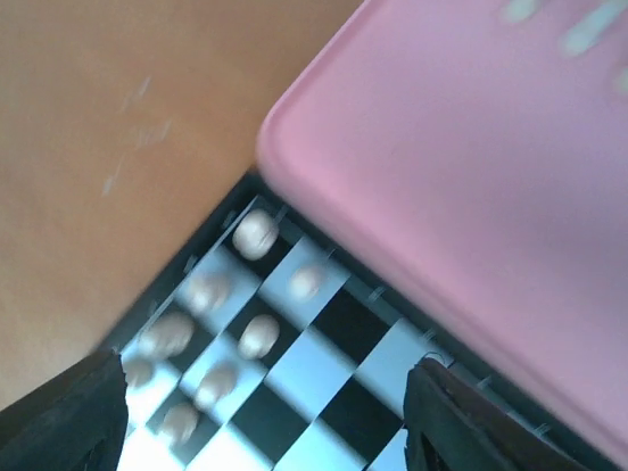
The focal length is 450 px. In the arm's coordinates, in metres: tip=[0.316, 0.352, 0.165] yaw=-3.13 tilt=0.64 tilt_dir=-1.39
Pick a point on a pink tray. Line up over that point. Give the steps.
Pink tray: at (457, 149)
Spot straight below the gripper: (303, 336)
Gap right in the image ~ 0.085 m
Gap up in the image ~ 0.100 m
Image right, in the arm's axes = (cos(yaw), sin(yaw)) = (cos(-3.13), sin(-3.13)) = (-1.000, -0.012)
Image up, in the arm's axes = (-sin(yaw), cos(yaw)) = (0.012, -1.000)
Move = gap right * image right + gap up * image up = 0.085 * (-1.000, -0.012) + 0.100 * (0.012, -1.000) = (-0.084, -0.101) m
Target = tip + move = (0.316, 0.352) + (-0.084, -0.101) = (0.232, 0.251) m
Length of the move = sqrt((-0.084)**2 + (-0.101)**2) = 0.131 m
Lined up already (within 0.02 m)? 0.131 >= 0.02, so no
